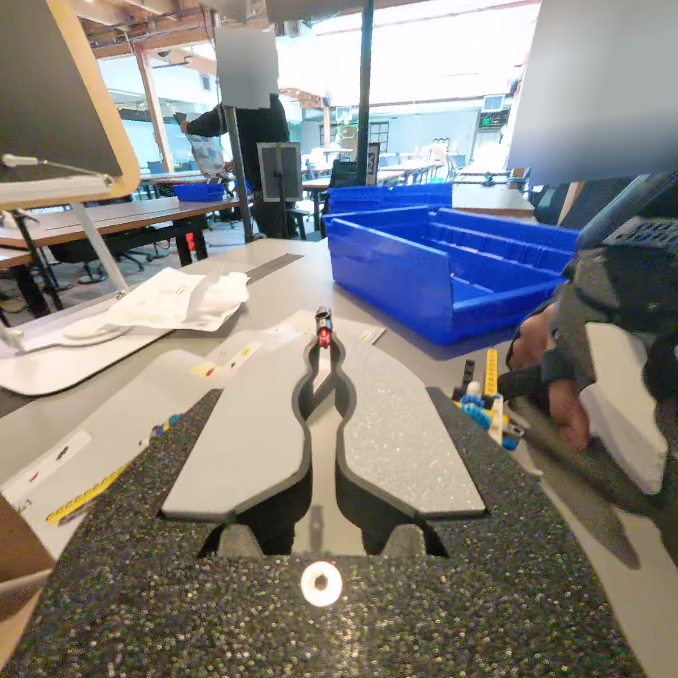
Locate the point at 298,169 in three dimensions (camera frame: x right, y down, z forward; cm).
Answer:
(-24.2, -97.8, 198.0)

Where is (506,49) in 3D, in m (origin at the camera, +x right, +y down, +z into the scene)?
(2.459, -4.245, 5.286)

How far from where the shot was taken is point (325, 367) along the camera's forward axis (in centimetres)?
29.6

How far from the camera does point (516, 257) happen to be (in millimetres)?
477

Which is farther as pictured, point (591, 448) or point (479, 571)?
point (591, 448)

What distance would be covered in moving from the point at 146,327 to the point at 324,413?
0.893 ft

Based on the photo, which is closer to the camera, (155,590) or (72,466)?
(155,590)

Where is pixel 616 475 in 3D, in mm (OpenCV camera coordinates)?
(183, 91, 221)

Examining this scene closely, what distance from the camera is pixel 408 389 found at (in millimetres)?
95

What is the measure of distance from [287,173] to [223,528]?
86.05 inches

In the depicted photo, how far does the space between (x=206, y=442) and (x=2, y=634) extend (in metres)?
0.167

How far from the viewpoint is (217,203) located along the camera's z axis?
2.326 metres

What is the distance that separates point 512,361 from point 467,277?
297mm

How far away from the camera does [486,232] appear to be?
0.515 meters

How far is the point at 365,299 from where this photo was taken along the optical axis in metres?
0.490

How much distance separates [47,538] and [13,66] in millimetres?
463

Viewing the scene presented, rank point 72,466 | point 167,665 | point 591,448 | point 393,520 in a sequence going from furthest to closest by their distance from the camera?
point 591,448, point 72,466, point 393,520, point 167,665

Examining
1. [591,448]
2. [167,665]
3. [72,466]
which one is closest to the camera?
[167,665]

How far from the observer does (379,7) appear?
5228 mm

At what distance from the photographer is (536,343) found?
0.256m

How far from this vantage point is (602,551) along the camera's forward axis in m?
0.176

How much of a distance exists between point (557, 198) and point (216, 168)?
2.508 metres

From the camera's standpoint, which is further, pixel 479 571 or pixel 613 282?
pixel 613 282
